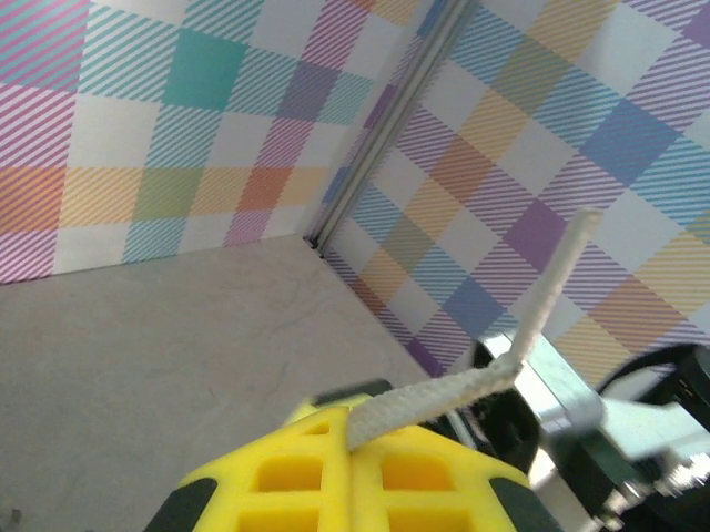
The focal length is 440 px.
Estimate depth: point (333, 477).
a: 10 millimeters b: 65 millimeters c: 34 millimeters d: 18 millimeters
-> b
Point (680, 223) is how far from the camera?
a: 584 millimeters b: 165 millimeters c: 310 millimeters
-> a
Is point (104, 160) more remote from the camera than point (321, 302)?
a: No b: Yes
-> a
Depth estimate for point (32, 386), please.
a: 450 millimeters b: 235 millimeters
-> a
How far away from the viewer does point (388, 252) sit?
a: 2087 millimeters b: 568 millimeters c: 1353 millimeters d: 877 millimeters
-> d
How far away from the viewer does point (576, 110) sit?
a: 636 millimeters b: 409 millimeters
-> a
